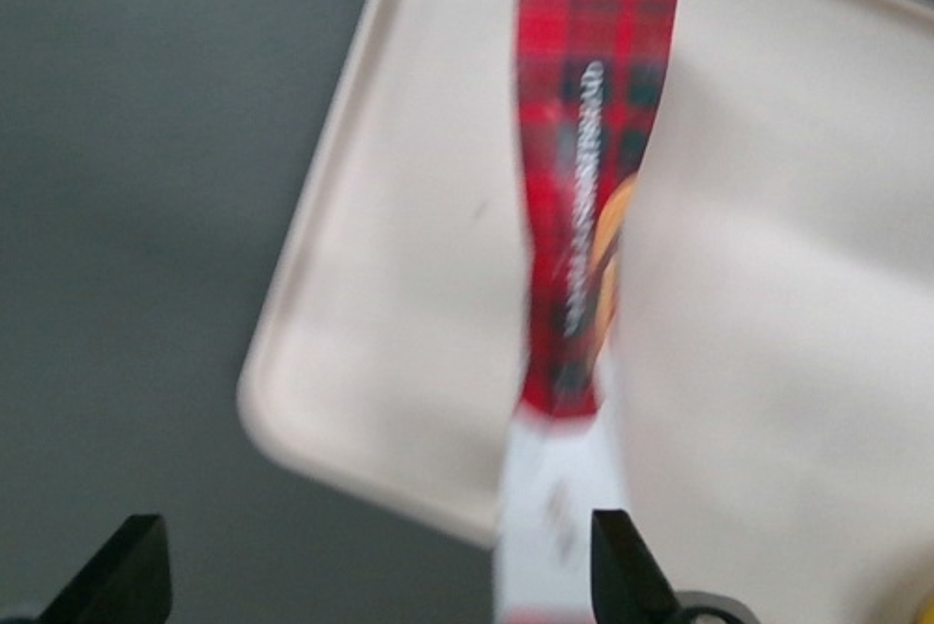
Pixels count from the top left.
- by how far is the box at pixel x=587, y=295 above or below the gripper axis in the wrist cam image
Report lengths in centimetres.
- Up 3.4cm.
- What lateral offset do the fingertips have to make up to be aligned with the box at pixel x=587, y=295 in centimetres?
- Right 6.7cm.
